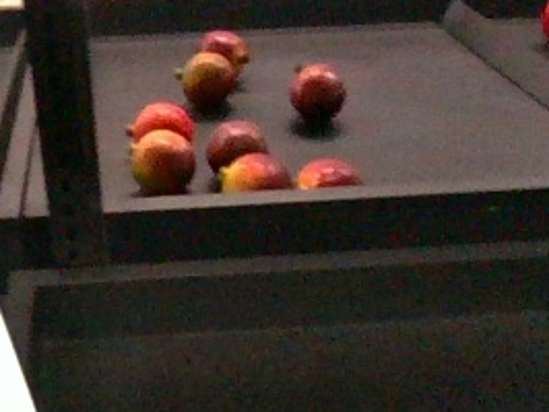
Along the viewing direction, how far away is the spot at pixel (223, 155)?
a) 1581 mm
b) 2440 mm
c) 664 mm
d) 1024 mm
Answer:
d
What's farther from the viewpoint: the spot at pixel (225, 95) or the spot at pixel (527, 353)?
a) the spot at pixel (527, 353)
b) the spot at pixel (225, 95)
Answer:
b
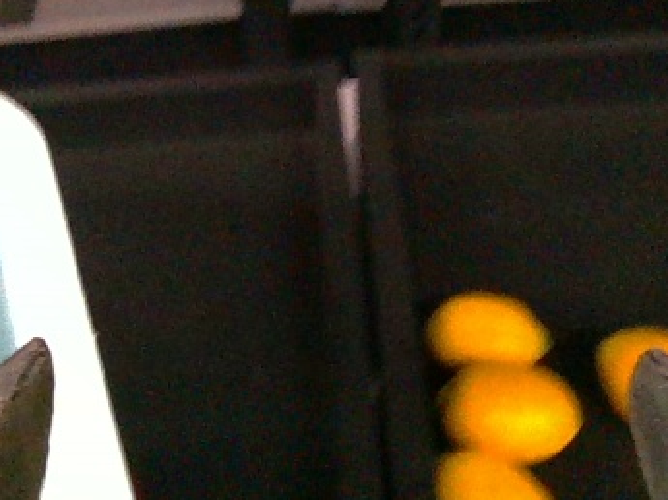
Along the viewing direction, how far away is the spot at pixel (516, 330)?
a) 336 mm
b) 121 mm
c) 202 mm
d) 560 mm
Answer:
d
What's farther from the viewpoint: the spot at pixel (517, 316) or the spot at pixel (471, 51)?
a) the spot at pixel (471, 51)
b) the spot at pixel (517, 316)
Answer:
a
